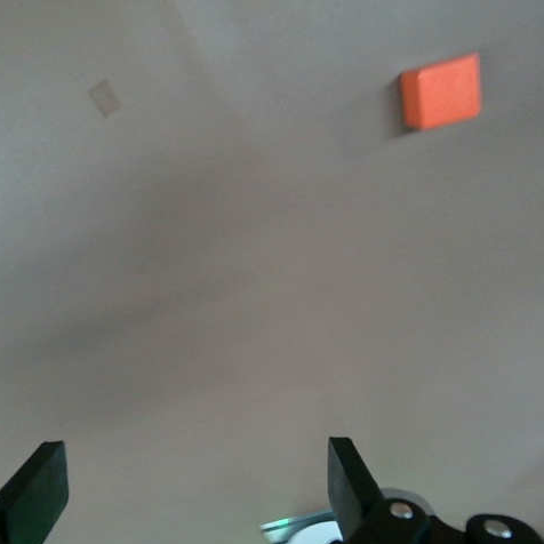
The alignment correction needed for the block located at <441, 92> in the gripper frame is 192 mm to the right and 203 mm up.
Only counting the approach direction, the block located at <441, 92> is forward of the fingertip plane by 229 mm.
